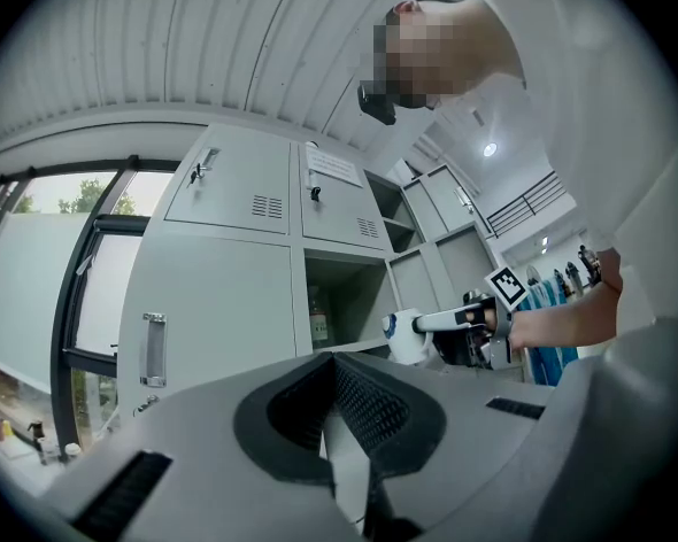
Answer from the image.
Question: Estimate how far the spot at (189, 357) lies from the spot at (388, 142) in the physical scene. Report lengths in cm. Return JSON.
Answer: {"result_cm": 190.6}

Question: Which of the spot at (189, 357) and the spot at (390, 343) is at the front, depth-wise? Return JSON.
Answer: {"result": "spot at (189, 357)"}

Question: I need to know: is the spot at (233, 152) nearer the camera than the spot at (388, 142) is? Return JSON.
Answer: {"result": true}

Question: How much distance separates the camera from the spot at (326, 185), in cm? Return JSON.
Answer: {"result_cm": 50.4}

